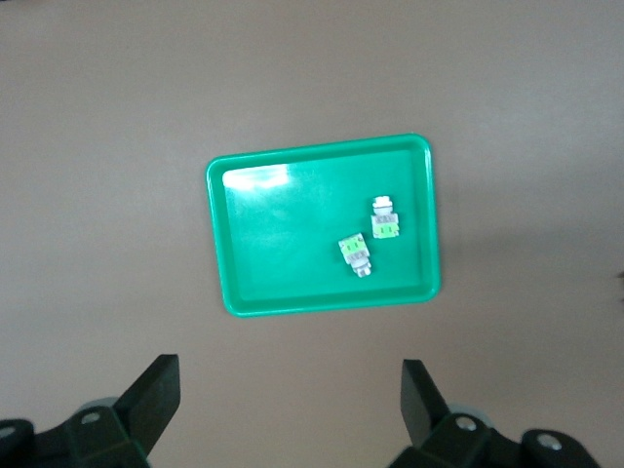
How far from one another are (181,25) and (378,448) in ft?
2.466

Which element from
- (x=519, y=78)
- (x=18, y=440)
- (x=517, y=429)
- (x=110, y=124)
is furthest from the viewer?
(x=517, y=429)

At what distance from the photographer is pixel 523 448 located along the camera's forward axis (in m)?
0.098

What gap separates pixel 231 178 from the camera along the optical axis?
0.590 meters

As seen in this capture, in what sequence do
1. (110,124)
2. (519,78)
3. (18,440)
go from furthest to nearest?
1. (110,124)
2. (519,78)
3. (18,440)

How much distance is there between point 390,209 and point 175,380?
45.4cm

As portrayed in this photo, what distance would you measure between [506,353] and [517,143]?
332mm

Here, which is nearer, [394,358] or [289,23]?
[289,23]

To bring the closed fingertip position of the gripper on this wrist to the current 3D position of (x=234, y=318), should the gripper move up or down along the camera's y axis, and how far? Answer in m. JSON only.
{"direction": "down", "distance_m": 0.070}

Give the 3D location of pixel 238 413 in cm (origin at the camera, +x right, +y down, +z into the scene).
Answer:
(-13.2, 30.3, 64.9)

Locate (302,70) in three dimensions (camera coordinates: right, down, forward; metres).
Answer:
(-0.018, -0.250, 0.562)

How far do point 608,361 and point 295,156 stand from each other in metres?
0.595

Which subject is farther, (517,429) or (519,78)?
(517,429)

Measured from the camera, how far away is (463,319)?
605 millimetres

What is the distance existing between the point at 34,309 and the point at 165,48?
48.6cm

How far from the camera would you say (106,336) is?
640 mm

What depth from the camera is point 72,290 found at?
2.071ft

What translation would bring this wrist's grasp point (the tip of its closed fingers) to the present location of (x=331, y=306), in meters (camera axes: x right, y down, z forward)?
(0.037, 0.044, 0.424)

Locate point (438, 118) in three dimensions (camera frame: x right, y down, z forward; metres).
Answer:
(0.184, -0.179, 0.562)

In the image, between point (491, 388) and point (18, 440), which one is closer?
point (18, 440)

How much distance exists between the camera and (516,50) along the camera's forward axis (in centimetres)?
54.2

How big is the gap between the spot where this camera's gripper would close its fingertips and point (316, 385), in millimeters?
505

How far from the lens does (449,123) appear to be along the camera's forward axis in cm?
56.2

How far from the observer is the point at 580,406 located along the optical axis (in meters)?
0.615

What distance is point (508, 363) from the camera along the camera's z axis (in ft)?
2.005

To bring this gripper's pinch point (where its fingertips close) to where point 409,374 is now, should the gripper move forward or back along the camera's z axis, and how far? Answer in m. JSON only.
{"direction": "back", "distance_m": 0.027}

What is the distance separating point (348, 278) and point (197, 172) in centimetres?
29.1
